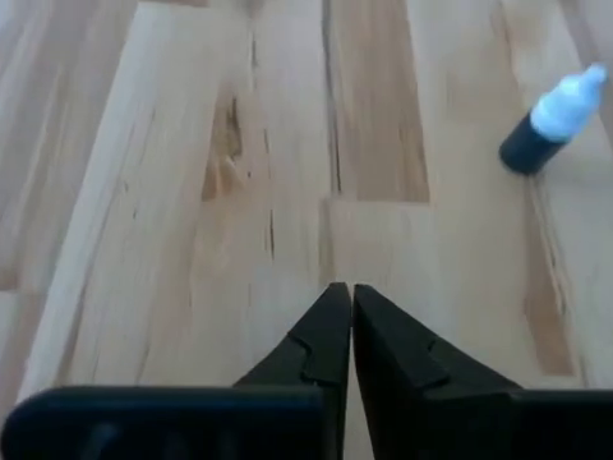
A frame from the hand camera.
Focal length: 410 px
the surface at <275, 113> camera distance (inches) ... 7.3
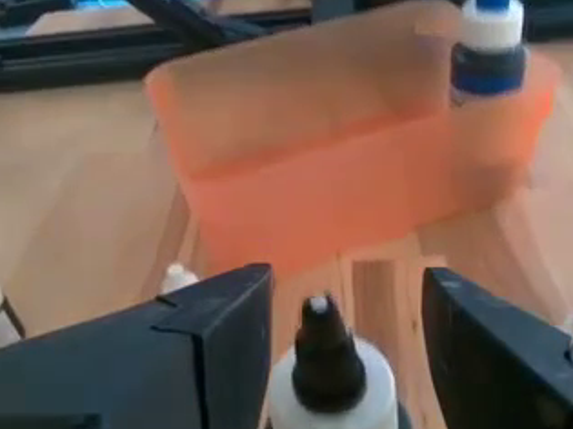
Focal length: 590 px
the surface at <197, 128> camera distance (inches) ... 12.8
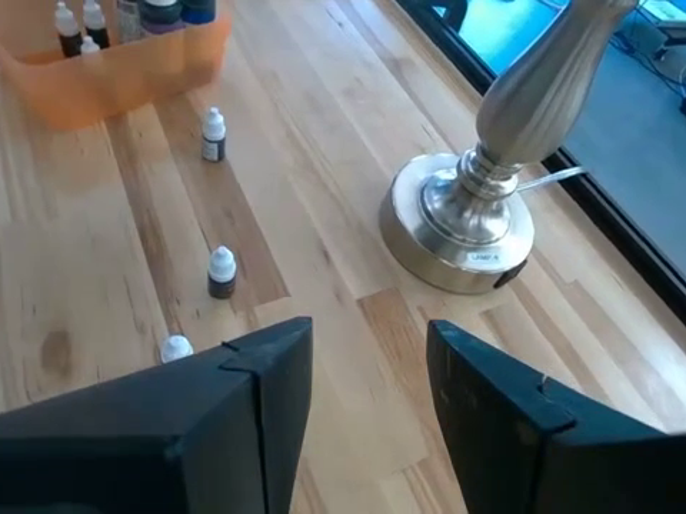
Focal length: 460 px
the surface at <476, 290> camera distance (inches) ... 14.5
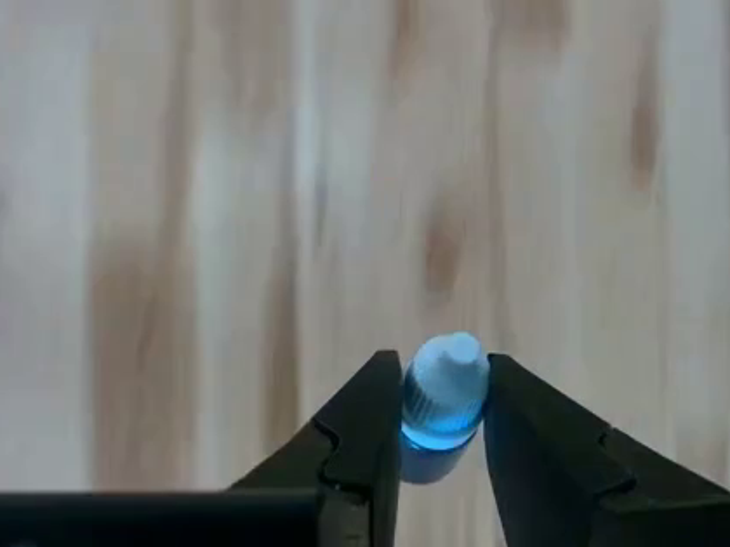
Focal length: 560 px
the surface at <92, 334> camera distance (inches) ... 9.5
